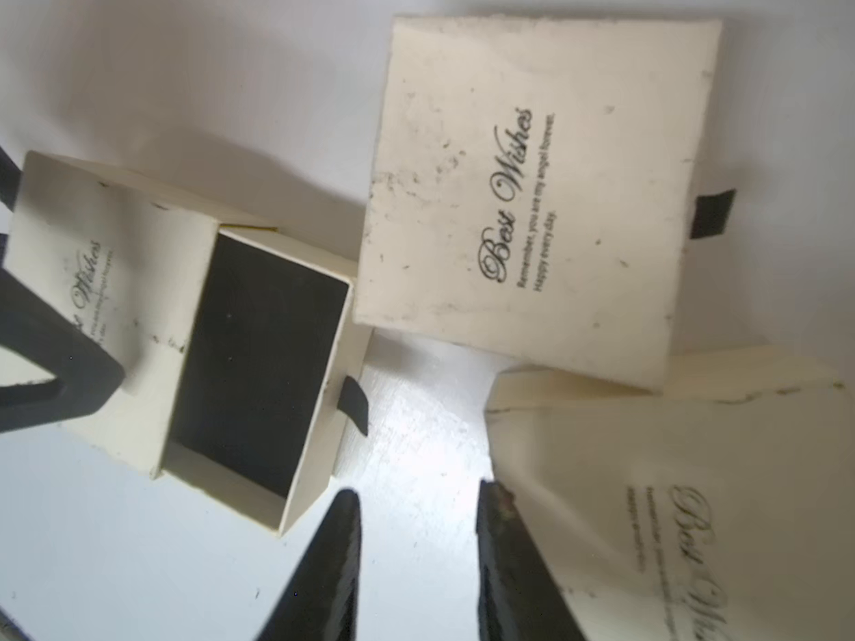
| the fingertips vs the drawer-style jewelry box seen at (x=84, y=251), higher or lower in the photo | Lower. |
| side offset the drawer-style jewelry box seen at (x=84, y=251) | 0.10 metres left. |
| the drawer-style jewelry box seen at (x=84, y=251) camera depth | 0.14 metres. |
